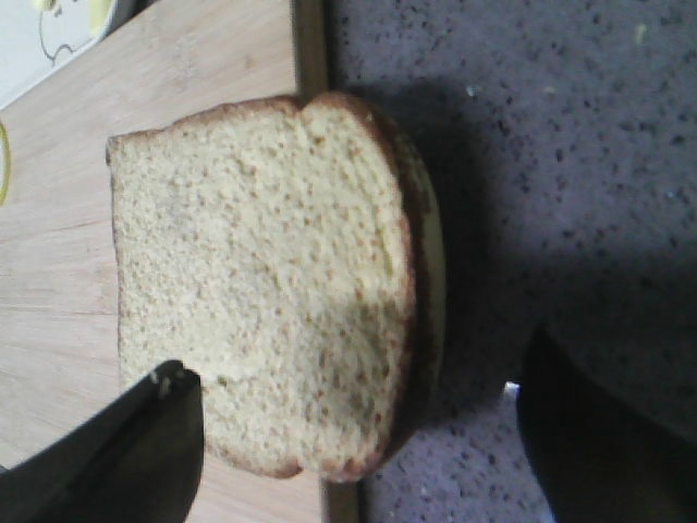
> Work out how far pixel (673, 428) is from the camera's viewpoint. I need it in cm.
Pixel (673, 428) sits about 12.2 centimetres away.
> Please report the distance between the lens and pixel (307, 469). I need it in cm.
That's 14.9 centimetres.
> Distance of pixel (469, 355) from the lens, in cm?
Its depth is about 15.4 centimetres.
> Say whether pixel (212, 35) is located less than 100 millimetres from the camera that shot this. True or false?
False
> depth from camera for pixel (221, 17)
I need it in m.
Maybe 0.200 metres.
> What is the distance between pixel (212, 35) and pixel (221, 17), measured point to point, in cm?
I'd say 0.8 centimetres.
